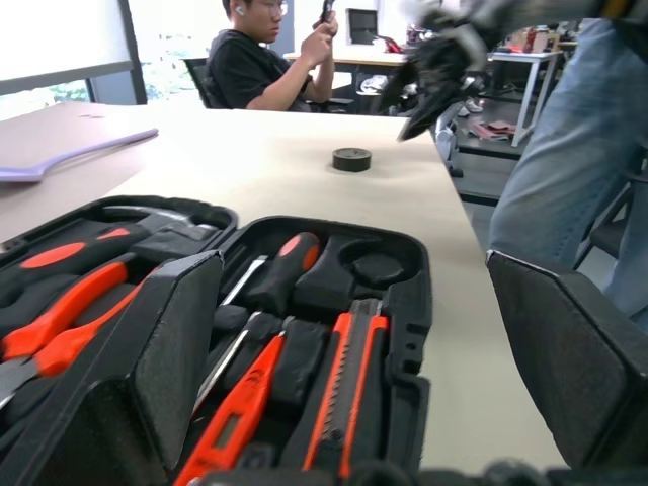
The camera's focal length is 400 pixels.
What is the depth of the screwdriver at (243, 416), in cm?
17.1
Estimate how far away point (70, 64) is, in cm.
94.3
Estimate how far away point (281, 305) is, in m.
0.238
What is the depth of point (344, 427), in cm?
16.7
